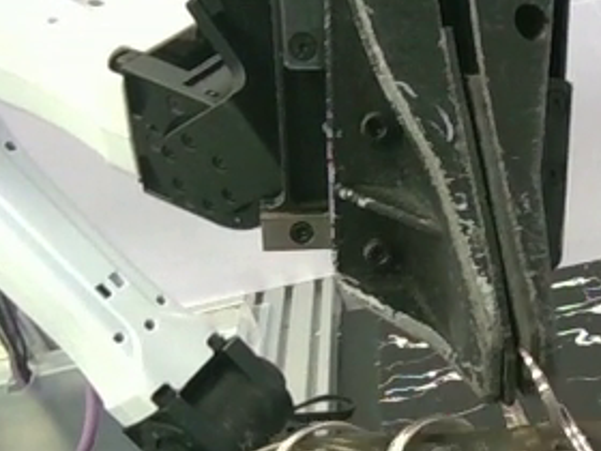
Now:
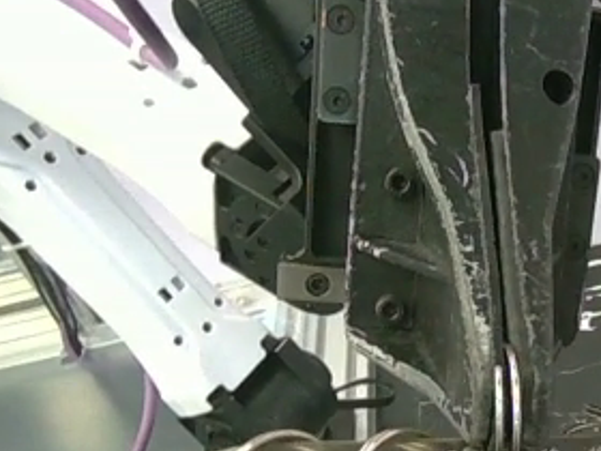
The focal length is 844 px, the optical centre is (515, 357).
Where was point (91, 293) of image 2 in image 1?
[23, 293]
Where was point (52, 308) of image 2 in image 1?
[2, 335]
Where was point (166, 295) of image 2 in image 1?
[104, 291]
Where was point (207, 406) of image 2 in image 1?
[151, 407]
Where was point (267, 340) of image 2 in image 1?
[214, 339]
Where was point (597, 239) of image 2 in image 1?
[564, 263]
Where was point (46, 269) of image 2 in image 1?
out of view
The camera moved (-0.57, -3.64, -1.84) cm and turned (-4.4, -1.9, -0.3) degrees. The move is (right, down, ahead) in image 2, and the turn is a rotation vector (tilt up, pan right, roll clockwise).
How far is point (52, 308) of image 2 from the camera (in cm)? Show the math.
Match in image 1: (2, 335)
Lens distortion: too large to triangulate
Depth by eye ≈ 78.9 cm
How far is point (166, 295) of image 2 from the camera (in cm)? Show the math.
Match in image 1: (104, 291)
Lens distortion: small
With the camera's turn undone = (104, 291) rotated by (4.4, 1.9, 0.3) degrees = (135, 225)
Disparity in y = 225 − 295 = -70 px
Pixels from centre = 225 − 357 = -132 px
Depth = (focal length × move down − pixels from centre × move ahead) ÷ disparity = (844 × (-3.64) − (-132) × (-1.84)) ÷ (-70) = (-3072.16 − 242.88) ÷ (-70) = -3315.04 ÷ (-70) = 47.4 cm
